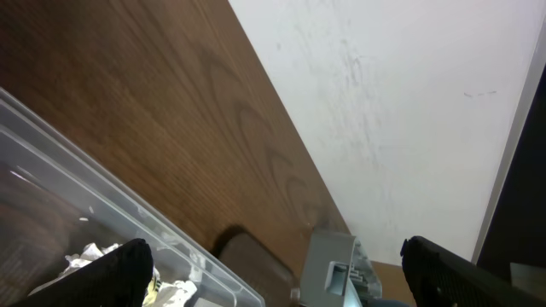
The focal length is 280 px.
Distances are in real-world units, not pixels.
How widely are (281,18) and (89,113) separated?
0.27 metres

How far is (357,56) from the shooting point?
1.310 ft

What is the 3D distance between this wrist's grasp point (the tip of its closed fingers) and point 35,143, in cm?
20.7

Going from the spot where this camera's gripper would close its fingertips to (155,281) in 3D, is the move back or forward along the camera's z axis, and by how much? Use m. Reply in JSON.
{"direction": "forward", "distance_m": 0.144}

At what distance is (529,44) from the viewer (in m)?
0.32

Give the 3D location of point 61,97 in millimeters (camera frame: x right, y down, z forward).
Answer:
(-168, -45, 216)

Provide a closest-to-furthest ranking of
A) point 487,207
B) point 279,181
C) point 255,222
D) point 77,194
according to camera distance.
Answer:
1. point 77,194
2. point 255,222
3. point 279,181
4. point 487,207

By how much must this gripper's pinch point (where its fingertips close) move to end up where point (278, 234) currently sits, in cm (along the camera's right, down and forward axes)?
(0.8, 11.5, 42.1)

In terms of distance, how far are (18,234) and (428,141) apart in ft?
1.81

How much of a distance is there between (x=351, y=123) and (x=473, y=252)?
640 mm

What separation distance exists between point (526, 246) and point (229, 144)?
824 mm

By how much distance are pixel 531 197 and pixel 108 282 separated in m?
0.74

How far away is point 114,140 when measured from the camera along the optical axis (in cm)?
25.3

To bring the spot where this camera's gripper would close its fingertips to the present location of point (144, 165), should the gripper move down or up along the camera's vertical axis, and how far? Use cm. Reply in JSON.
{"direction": "up", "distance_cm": 2.2}

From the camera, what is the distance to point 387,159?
0.57m

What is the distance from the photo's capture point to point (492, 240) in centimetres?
73.4

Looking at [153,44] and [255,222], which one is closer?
[153,44]

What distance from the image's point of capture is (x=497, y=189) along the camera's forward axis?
1.812ft

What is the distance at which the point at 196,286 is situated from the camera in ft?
1.07

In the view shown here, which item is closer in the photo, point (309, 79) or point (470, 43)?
point (470, 43)

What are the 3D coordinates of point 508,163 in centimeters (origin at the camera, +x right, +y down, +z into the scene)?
(41.5, 1.6, 48.6)

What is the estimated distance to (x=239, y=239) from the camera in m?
0.41

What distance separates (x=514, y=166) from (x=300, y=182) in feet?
1.29

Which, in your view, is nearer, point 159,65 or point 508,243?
point 159,65

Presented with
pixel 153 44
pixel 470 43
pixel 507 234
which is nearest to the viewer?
pixel 153 44

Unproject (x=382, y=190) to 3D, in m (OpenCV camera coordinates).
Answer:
(0.262, 0.089, 0.673)

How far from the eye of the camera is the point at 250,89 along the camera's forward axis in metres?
0.43
